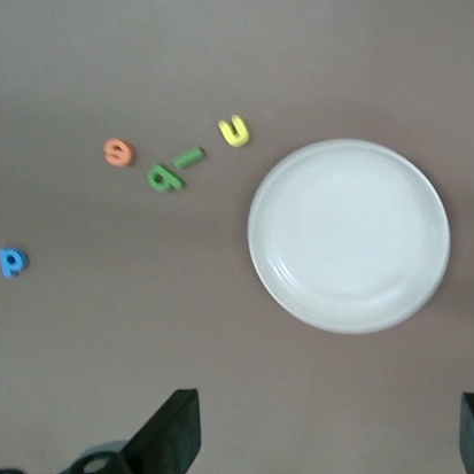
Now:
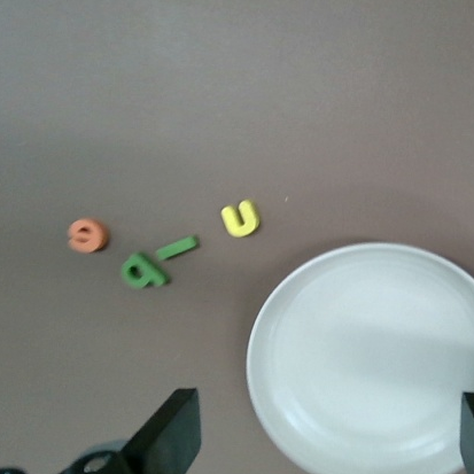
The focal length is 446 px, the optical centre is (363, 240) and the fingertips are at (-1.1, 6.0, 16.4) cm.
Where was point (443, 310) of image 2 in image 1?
[395, 196]
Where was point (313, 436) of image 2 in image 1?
[302, 295]
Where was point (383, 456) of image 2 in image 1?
[355, 308]
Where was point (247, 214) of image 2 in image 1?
[240, 127]
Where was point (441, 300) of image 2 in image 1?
[393, 187]
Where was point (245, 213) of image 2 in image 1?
[239, 127]
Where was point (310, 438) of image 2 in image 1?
[299, 296]
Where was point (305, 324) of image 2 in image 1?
[290, 210]
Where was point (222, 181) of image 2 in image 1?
[217, 103]
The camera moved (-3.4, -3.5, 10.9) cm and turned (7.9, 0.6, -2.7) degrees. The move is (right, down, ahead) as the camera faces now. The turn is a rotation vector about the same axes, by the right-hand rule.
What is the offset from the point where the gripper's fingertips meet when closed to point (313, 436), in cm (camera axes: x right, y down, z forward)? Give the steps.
Match in image 1: (302, 295)
Lens distortion: small
Without the rotation = (302, 295) rotated by (-7.9, -0.6, 2.7) degrees = (291, 356)
Parallax in y = 356 - 436 = -80 px
Pixels from centre = 356 - 240 = 116 px
Depth = (focal length * move down - pixels from centre * move ahead) / parallax = (446 * (-3.5) - 116 * 10.9) / (-80) = (-1561 - 1264.4) / (-80) = -2825.4 / (-80) = 35.3 cm
Right of the camera = (x - centre x) * depth / focal length = (313 - 363) * 35.3 / 446 = -4.0 cm
Down from the camera = (y - centre y) * depth / focal length = (436 - 240) * 35.3 / 446 = 15.5 cm
From the fingertips = (right, down, depth) - fingertips = (-4.0, 15.5, 35.3) - (-1.1, 6.0, 16.4) = (-2.9, 9.5, 18.9) cm
Would closing now pinch that exact spot? no
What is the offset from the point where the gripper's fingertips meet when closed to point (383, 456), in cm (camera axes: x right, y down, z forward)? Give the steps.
Match in image 1: (355, 308)
Lens distortion: small
Without the rotation = (355, 308) rotated by (-7.9, -0.6, 2.7) degrees = (345, 372)
Parallax in y = 372 - 456 = -84 px
Pixels from centre = 372 - 240 = 132 px
Depth = (focal length * move down - pixels from centre * move ahead) / parallax = (446 * (-3.5) - 132 * 10.9) / (-84) = (-1561 - 1438.8) / (-84) = -2999.8 / (-84) = 35.7 cm
Right of the camera = (x - centre x) * depth / focal length = (383 - 363) * 35.7 / 446 = 1.6 cm
Down from the camera = (y - centre y) * depth / focal length = (456 - 240) * 35.7 / 446 = 17.3 cm
From the fingertips = (right, down, depth) - fingertips = (1.6, 17.3, 35.7) - (-1.1, 6.0, 16.4) = (2.7, 11.3, 19.3) cm
Would closing now pinch that exact spot? no
